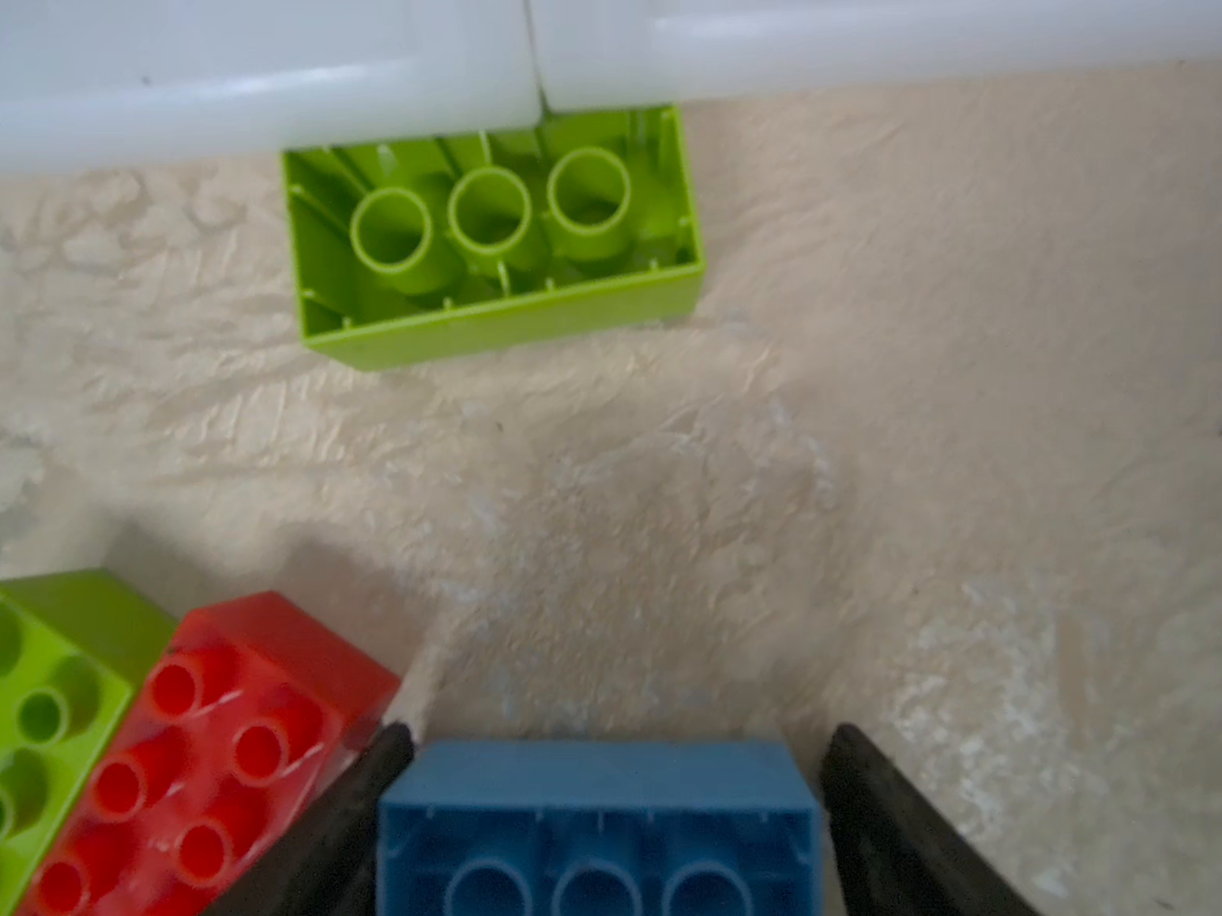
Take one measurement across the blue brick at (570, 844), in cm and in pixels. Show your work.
Actual size ~ 6.2 cm
Opposite edges: (379, 844), (819, 844)
Size in pixels = 819 - 379 = 440 px
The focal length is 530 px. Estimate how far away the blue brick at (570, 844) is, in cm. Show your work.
Depth = focal length * actual size / size in pixels = 530 * 6.2 / 440 = 7.5 cm
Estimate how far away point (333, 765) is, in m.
0.088
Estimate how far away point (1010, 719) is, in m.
0.097
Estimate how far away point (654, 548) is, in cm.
10.2
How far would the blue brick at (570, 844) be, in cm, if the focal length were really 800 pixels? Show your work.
Depth = focal length * actual size / size in pixels = 800 * 6.2 / 440 = 11.3 cm
